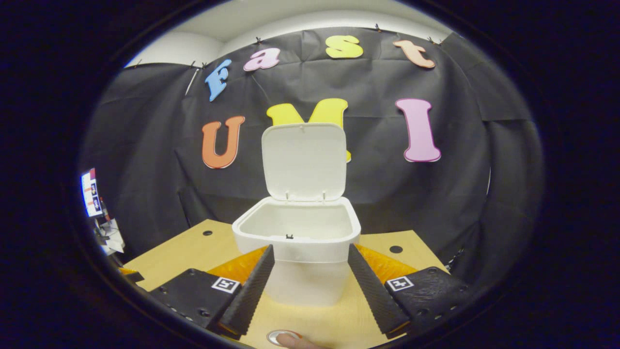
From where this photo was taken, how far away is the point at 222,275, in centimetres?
7.4 cm
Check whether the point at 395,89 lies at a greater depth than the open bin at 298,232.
yep
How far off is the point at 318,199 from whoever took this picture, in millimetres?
378 mm
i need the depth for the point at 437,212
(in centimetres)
51.8 cm
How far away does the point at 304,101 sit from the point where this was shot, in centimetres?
59.4 cm
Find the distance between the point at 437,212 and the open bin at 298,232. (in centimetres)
62.1 cm
